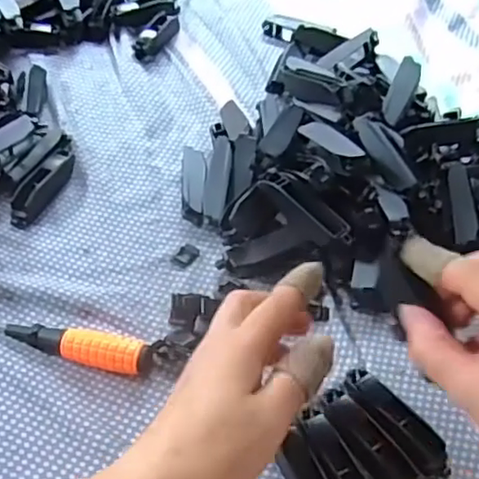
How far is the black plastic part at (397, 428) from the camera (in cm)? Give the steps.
Opposite edges: (352, 371), (448, 474)
True span ≈ 8.1 cm
Span in pixels = √((448 - 352)² + (474 - 371)²) = 141 px
Focal length ≈ 630 px
Depth = focal length · true span / span in pixels = 630 · 8.1 / 141 = 36.2 cm
